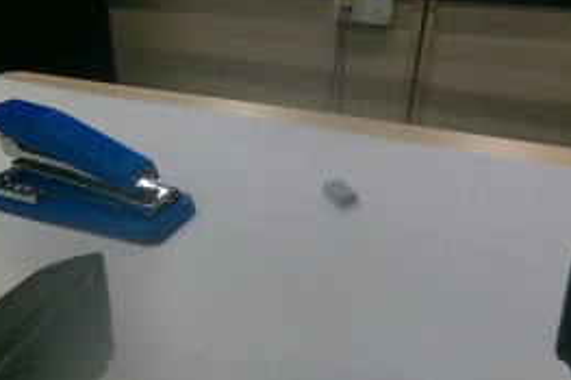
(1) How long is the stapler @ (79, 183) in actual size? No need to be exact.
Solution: roughly 126 mm
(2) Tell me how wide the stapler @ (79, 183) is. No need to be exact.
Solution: roughly 57 mm
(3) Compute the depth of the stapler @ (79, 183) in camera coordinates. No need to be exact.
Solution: roughly 287 mm
